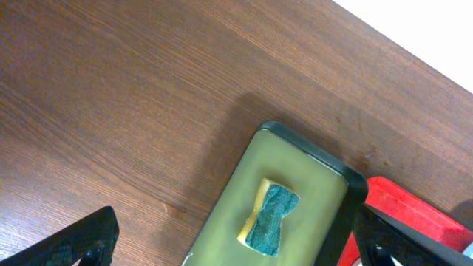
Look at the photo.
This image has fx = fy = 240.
how far do the fingers have to go forward to get to the sponge near column 276, row 202
=> about 18.1 centimeters
In the left-right direction, how far is the sponge near column 276, row 202 from the fingers?
=> right: 5.4 centimeters
